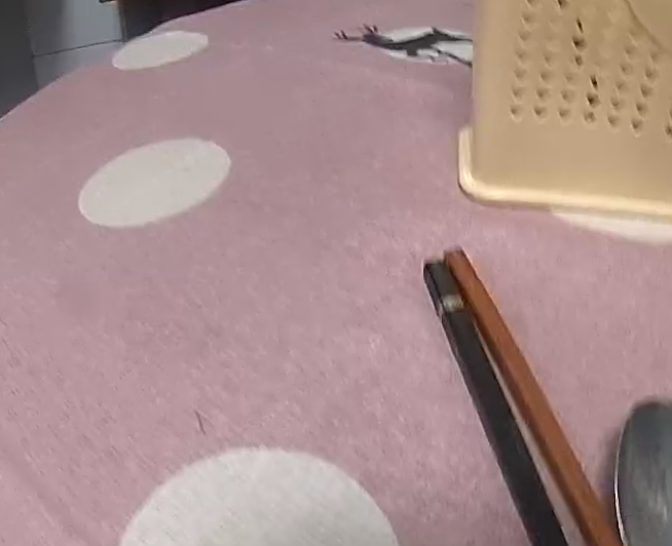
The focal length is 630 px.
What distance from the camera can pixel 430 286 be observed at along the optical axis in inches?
7.65

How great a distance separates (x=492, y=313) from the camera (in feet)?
0.589

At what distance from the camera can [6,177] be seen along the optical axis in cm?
29.7

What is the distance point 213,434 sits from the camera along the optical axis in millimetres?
160

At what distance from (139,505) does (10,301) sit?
112mm

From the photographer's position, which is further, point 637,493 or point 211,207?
point 211,207

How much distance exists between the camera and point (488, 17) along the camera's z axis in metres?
0.195

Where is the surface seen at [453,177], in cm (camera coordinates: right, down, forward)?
(4.6, -3.9, 25.1)

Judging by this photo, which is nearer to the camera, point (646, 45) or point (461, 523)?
point (461, 523)

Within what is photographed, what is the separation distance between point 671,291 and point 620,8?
0.098 meters

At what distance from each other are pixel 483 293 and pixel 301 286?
0.058 metres

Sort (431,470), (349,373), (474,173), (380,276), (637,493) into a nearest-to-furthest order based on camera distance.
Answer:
(637,493) < (431,470) < (349,373) < (380,276) < (474,173)

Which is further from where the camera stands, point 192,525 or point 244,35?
point 244,35

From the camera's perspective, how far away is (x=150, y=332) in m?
0.194

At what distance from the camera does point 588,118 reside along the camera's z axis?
0.687 ft

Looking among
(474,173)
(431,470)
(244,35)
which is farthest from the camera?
(244,35)

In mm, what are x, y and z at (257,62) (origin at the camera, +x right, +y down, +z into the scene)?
(-52, -130, 373)

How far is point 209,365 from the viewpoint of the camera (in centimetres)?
18.0

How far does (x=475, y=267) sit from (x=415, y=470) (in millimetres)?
82

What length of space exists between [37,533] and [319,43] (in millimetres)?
333

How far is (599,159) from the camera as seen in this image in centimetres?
21.7

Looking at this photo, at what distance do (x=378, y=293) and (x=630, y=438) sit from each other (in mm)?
92

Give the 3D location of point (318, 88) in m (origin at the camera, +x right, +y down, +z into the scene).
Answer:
(-0.013, -0.099, 0.331)
